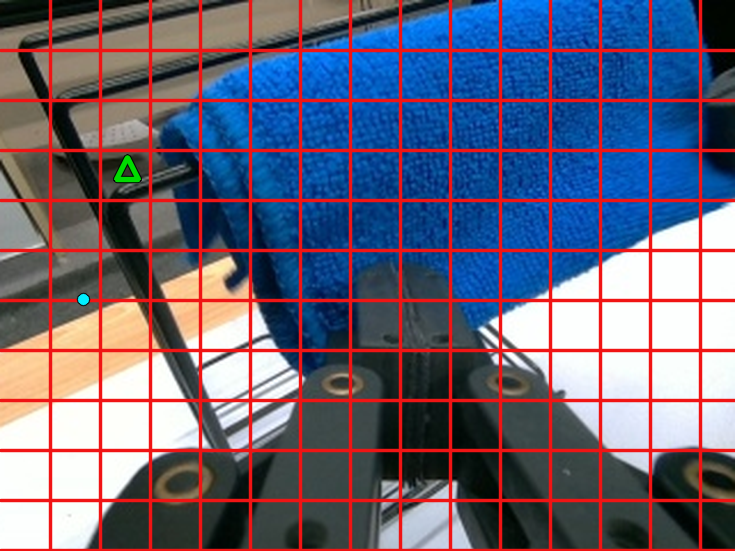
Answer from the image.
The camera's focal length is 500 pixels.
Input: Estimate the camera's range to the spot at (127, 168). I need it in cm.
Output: About 166.7 centimeters
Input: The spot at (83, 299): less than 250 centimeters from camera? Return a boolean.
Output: True
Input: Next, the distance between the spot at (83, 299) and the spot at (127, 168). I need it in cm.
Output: About 60.6 centimeters
